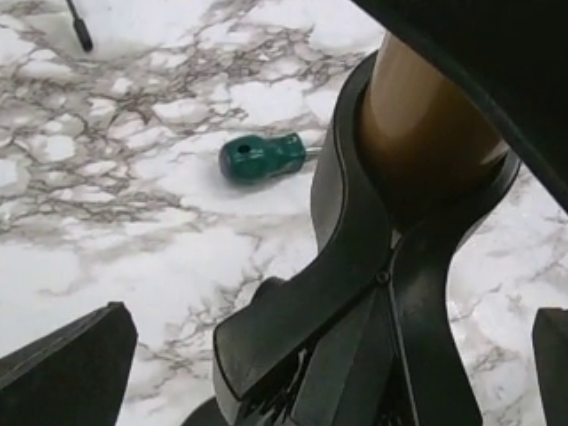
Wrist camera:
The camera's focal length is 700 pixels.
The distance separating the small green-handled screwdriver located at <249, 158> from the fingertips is 347 mm.
